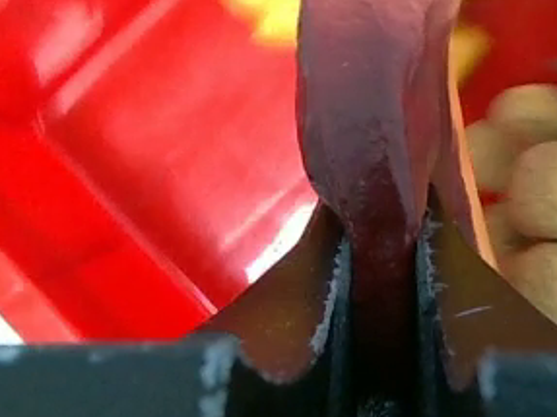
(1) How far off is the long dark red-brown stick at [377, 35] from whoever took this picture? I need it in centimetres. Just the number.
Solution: 10.0
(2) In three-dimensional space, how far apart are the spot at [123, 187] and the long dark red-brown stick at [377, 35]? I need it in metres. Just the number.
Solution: 0.198
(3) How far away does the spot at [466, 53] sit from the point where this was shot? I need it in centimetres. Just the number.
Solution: 25.5
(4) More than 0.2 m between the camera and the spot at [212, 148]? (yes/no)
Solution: Yes.
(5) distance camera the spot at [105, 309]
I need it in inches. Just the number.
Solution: 9.4
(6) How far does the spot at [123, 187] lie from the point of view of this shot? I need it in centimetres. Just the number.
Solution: 28.5
